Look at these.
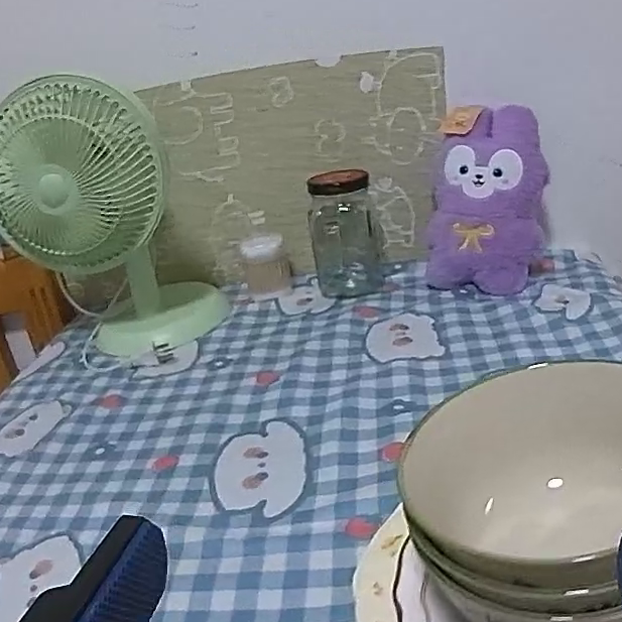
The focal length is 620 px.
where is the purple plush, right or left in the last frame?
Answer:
Right
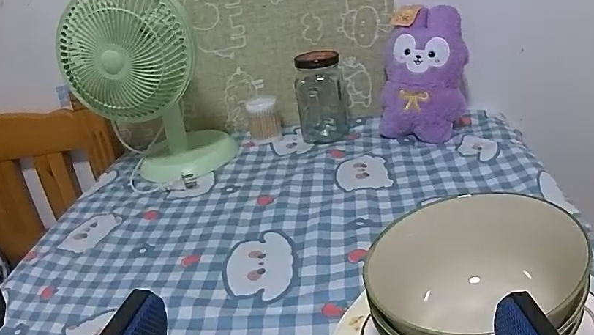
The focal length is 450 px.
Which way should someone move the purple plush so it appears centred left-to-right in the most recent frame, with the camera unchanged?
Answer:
Left
